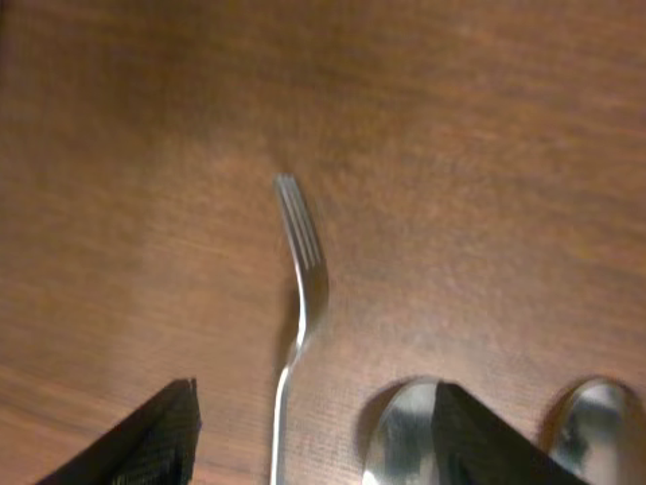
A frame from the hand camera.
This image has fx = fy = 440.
> how far forward along the gripper's axis is the fork relative to the finger tips
Use cm. Number only.
7.8
> aim check on the fork, tolerance 1.8 cm
Yes.
